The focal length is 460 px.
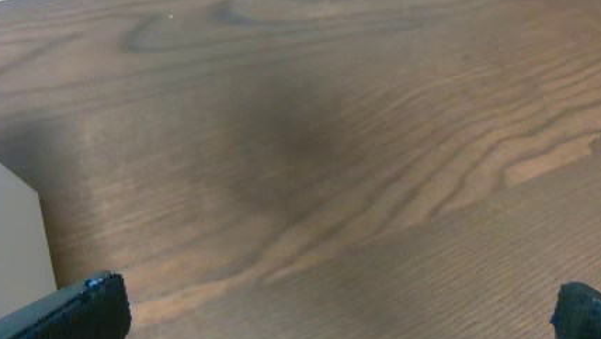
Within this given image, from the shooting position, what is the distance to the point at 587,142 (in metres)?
0.41

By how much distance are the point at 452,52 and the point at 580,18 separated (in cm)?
17.2

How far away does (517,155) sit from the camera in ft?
1.33

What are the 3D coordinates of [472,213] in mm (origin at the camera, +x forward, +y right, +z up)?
(381, 148, -37)

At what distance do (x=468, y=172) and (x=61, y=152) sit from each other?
0.35 meters

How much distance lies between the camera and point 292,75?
17.10 inches

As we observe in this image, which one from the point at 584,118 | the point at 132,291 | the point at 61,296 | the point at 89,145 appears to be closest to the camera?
the point at 61,296

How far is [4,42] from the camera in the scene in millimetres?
436

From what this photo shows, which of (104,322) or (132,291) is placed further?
(132,291)

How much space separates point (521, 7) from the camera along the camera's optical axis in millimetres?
488

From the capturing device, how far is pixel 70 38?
441 mm

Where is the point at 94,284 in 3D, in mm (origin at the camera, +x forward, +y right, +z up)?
(94, -40, -23)

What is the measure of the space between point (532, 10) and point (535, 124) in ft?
0.51

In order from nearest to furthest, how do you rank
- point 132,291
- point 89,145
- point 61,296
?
point 61,296 < point 132,291 < point 89,145

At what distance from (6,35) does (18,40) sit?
0.01m

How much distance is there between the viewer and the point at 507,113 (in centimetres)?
42.6

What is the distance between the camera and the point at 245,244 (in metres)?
0.36

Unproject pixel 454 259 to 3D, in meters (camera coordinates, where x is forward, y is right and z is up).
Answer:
(0.364, 0.125, -0.073)

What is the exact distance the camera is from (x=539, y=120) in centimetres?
42.4

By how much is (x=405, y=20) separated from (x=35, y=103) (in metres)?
0.36

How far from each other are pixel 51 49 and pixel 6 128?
86 mm

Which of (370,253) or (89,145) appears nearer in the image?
(370,253)

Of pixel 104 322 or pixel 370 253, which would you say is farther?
pixel 370 253
